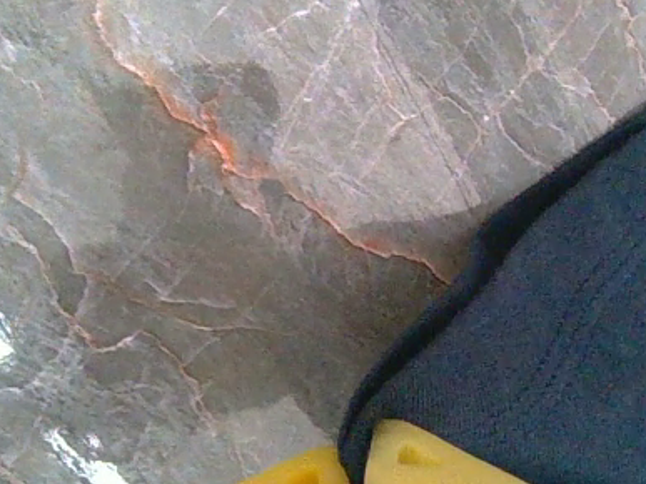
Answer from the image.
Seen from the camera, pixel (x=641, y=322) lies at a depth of 14 cm.
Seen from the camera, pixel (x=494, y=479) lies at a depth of 8 cm.
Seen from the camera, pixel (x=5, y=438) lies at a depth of 13 cm.
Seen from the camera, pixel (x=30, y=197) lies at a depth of 12 cm.
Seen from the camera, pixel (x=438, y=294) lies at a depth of 14 cm.
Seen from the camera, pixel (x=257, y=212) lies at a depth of 13 cm.
